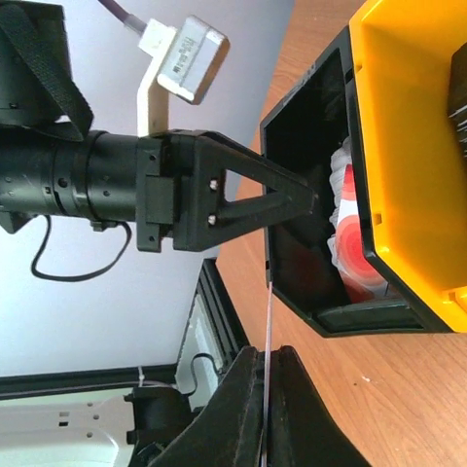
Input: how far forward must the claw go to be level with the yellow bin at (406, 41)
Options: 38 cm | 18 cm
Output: 18 cm
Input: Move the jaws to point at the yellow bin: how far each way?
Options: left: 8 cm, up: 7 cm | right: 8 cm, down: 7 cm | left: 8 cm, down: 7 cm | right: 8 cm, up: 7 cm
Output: right: 8 cm, up: 7 cm
